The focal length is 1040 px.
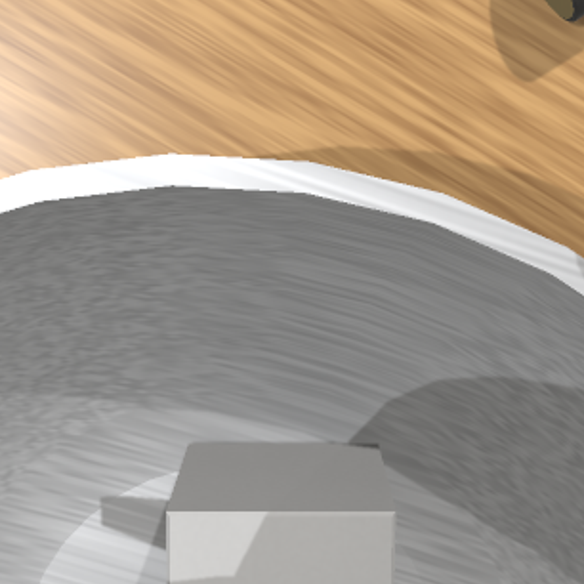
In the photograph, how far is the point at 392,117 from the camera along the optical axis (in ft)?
0.47

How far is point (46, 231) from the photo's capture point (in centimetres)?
11.0

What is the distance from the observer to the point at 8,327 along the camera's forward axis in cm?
12.8

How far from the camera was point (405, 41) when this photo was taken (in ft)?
0.47

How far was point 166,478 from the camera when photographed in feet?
0.49

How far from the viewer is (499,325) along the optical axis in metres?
0.12

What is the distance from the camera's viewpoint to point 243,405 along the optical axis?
0.15 meters

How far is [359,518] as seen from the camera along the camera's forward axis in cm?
12.1
